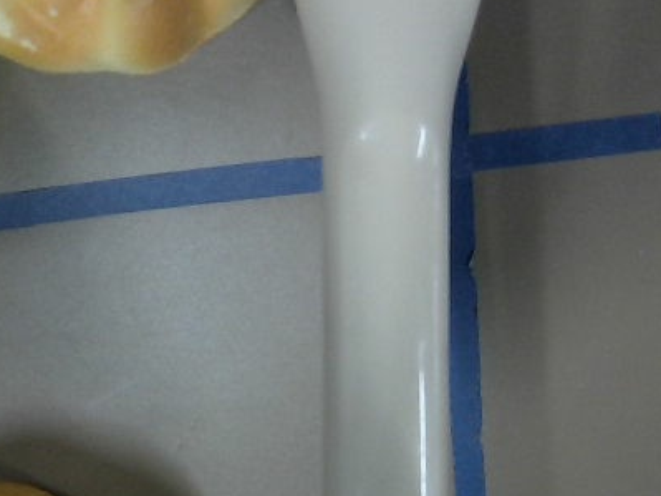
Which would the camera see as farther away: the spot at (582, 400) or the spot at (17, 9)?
the spot at (582, 400)
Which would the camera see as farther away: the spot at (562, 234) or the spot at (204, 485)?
the spot at (204, 485)
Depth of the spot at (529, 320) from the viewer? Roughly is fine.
roughly 22cm
